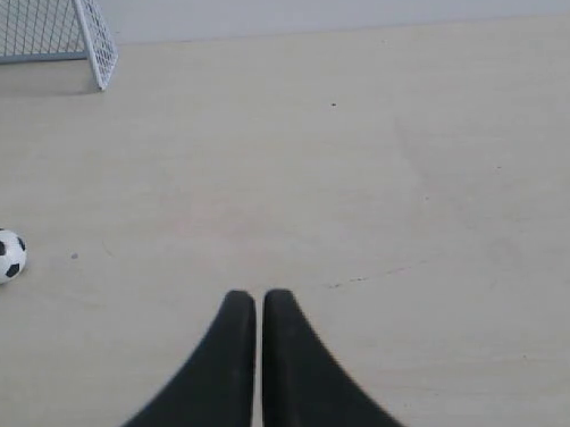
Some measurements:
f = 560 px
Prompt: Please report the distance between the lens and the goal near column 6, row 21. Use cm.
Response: 61.2

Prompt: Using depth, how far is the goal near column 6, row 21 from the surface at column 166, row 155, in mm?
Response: 302

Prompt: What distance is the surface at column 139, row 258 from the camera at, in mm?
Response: 378

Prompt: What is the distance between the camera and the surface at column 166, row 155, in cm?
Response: 47.5

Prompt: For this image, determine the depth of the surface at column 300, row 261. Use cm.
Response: 36.9

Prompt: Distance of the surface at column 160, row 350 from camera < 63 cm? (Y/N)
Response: Y.

